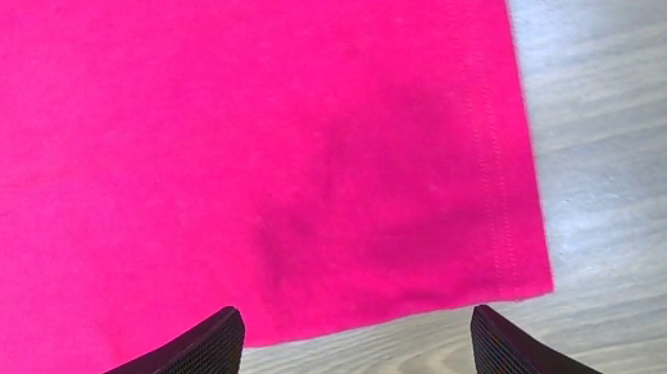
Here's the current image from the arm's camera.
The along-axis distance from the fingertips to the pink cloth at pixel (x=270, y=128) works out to 9.6 centimeters.
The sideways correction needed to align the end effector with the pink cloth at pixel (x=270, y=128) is 3.8 centimeters left.
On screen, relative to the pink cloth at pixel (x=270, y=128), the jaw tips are lower.
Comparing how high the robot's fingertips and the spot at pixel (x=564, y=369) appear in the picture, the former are higher.
